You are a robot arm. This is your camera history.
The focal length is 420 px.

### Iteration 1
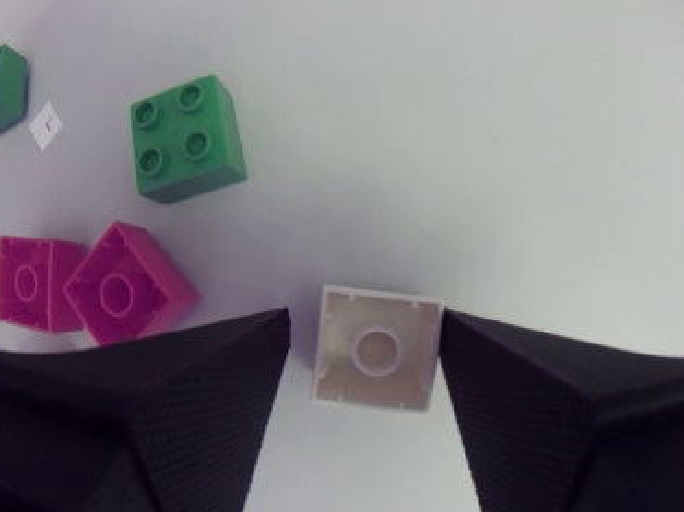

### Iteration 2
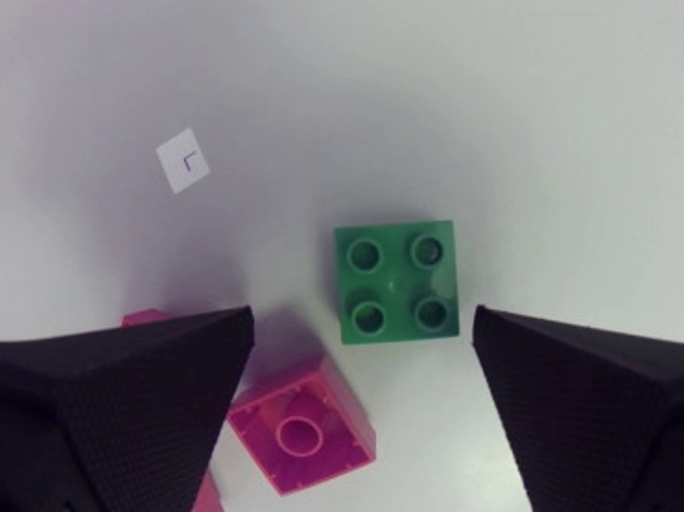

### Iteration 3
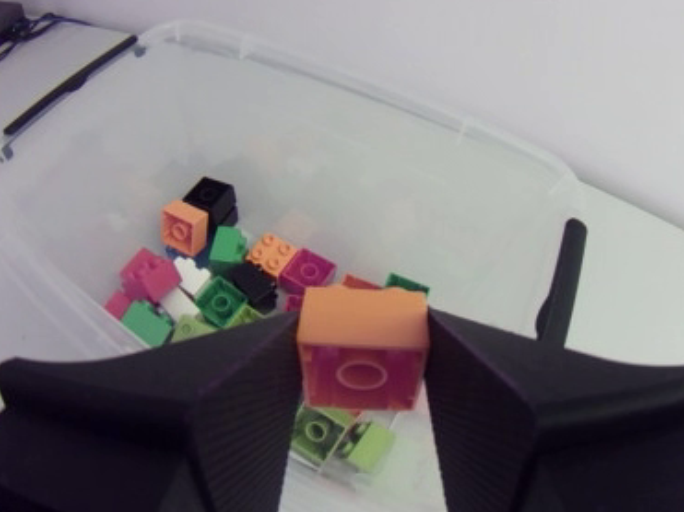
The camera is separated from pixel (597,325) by 337 mm.
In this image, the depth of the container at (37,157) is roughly 191 mm.
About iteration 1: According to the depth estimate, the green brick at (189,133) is 115 mm from the camera.
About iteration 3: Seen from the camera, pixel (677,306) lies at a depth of 349 mm.
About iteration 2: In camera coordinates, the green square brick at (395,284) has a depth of 109 mm.
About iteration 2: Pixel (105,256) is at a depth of 135 mm.
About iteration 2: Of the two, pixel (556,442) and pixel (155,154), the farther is pixel (155,154).
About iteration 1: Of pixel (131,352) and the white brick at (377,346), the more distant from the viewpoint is the white brick at (377,346).
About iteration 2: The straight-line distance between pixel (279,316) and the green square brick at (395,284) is 42 mm.
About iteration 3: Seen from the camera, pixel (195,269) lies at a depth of 301 mm.
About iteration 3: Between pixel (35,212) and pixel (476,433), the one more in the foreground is pixel (476,433).
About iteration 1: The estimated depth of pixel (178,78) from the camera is 138 mm.
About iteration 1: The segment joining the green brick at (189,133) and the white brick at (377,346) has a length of 81 mm.
